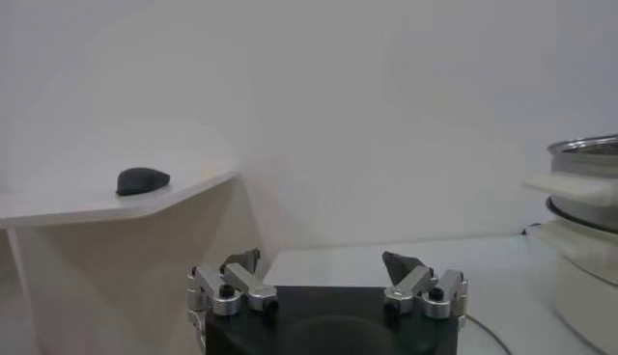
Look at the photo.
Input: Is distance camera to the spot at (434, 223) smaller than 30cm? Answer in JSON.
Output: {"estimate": false}
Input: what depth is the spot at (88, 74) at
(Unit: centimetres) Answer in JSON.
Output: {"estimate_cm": 71.3}
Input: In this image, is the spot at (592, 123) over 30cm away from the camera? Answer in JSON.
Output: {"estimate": true}
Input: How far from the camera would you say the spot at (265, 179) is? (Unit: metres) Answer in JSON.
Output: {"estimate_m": 0.729}
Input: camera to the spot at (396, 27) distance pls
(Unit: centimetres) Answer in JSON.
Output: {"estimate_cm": 63.3}
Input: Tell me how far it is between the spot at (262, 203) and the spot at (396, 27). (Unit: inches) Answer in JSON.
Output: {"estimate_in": 18.6}
